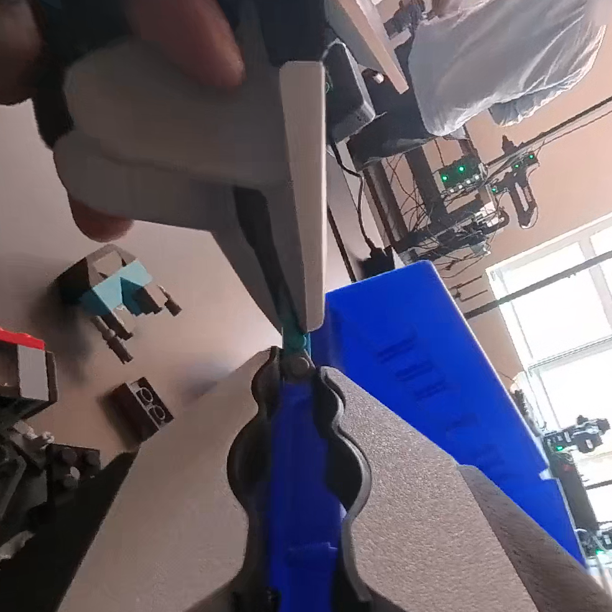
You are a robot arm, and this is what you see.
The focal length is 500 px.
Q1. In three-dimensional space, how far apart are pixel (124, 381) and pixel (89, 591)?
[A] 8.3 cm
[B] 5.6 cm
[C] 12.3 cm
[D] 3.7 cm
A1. C

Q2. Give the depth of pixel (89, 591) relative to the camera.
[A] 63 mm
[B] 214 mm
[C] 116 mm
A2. A

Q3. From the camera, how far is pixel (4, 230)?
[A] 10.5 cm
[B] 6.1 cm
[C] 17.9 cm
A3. C

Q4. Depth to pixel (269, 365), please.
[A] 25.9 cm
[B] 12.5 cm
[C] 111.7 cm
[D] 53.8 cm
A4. B

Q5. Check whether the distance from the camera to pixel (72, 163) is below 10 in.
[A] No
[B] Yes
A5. B

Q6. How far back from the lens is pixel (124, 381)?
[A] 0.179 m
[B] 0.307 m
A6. A

